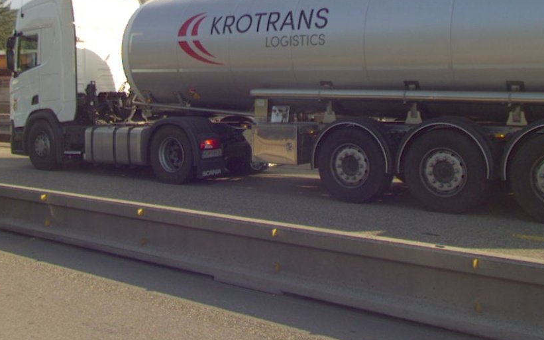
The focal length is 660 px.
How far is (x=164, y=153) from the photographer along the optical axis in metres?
11.4

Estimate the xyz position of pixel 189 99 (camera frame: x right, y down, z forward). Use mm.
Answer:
(-1476, -1193, 11561)

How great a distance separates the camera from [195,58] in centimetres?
1084

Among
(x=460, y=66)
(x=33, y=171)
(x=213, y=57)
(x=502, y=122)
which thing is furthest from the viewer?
(x=33, y=171)

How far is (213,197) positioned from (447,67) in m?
3.75

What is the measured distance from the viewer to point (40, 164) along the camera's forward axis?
1328cm

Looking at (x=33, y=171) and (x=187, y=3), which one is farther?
(x=33, y=171)

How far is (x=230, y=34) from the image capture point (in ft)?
34.0

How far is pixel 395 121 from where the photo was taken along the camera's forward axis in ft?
35.1

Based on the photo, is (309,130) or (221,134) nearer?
(309,130)

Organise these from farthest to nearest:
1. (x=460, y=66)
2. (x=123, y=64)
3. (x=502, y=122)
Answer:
1. (x=123, y=64)
2. (x=502, y=122)
3. (x=460, y=66)

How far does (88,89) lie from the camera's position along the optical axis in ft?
43.5

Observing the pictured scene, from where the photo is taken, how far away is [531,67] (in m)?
8.01

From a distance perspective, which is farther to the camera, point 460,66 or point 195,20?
point 195,20

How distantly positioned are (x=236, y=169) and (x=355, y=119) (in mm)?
2699

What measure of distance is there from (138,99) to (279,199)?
4437mm

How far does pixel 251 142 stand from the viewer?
10.3 metres

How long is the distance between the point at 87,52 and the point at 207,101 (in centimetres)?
335

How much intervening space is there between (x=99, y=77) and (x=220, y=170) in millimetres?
3953

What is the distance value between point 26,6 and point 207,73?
517 centimetres

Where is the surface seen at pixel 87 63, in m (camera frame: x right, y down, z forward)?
(-3.77, -2.08, 13.07)

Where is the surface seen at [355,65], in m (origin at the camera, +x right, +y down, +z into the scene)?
(1.15, -1.41, 9.25)

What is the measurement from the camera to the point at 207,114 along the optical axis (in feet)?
39.6
